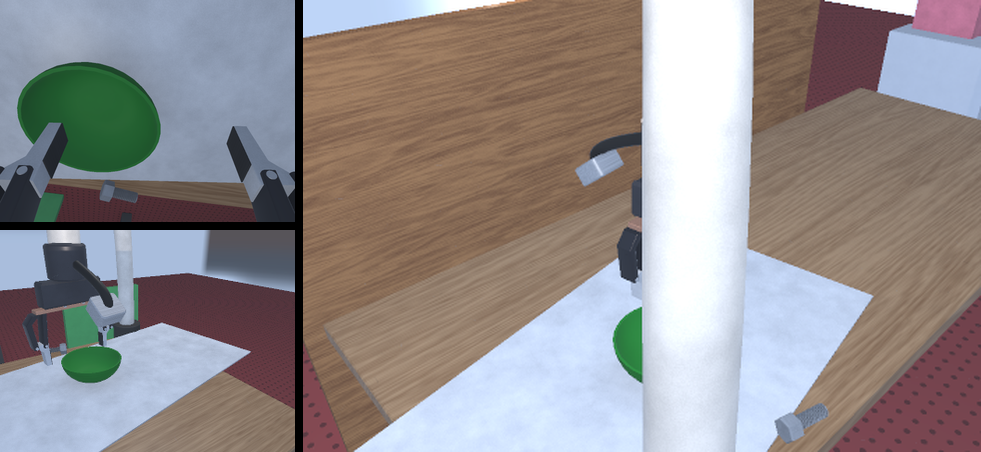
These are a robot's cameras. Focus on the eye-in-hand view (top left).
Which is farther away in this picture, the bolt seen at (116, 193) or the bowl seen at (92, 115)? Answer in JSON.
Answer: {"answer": "bolt"}
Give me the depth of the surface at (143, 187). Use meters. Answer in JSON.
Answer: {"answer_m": 0.330}
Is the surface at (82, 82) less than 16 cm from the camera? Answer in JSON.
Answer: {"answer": false}
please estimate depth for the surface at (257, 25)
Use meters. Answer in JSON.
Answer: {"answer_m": 0.173}
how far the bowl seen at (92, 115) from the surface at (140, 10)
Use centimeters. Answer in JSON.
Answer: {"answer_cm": 12.0}
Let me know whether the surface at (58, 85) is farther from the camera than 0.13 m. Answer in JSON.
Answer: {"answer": true}
